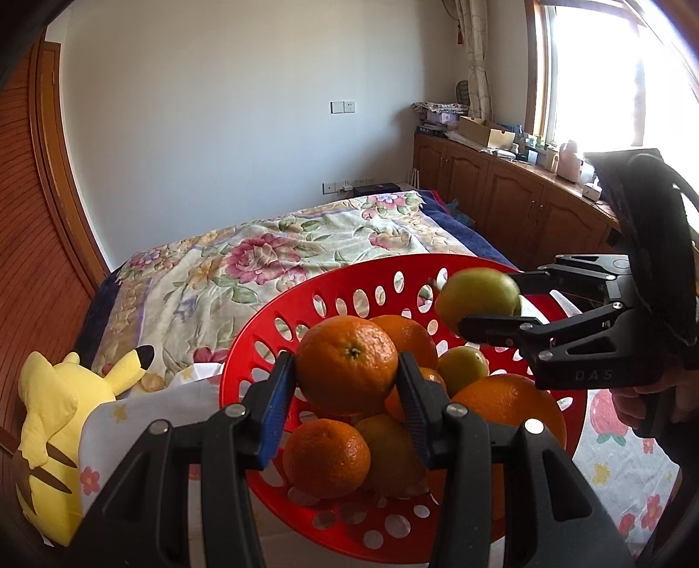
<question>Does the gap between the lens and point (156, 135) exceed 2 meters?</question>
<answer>No.</answer>
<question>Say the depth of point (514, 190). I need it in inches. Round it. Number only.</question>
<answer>46</answer>
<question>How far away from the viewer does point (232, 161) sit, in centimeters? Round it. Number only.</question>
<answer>150</answer>
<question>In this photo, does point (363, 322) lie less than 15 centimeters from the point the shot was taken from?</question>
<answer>Yes.</answer>
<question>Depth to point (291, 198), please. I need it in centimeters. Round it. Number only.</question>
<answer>183</answer>
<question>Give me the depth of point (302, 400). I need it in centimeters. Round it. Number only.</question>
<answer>19</answer>
